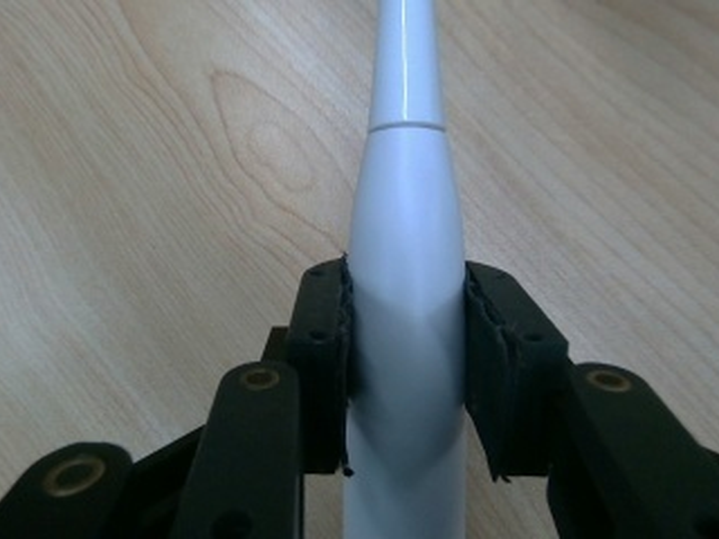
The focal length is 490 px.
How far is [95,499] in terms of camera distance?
0.174 ft

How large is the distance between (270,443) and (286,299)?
79mm

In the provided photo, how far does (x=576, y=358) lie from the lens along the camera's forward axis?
0.129m

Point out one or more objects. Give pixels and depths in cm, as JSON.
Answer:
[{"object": "white toothbrush-like handle", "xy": [405, 212], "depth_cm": 9.0}]

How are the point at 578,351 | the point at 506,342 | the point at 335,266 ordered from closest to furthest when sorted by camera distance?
the point at 506,342 < the point at 335,266 < the point at 578,351

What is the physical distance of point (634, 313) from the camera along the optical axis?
5.07 inches

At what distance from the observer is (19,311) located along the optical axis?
0.457ft

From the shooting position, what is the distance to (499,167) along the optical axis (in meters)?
0.134

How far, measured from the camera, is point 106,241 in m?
0.140

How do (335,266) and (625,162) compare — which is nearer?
(335,266)

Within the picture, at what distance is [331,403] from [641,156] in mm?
111

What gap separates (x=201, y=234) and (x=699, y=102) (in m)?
0.142

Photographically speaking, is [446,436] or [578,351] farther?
[578,351]

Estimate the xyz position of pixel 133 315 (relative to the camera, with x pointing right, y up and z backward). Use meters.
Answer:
(-0.064, -0.013, -0.137)

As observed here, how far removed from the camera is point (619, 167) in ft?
0.433

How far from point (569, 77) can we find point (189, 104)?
0.354ft

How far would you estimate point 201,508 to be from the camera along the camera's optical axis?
1.92 inches

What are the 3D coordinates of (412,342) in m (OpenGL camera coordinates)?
(0.010, -0.013, -0.090)
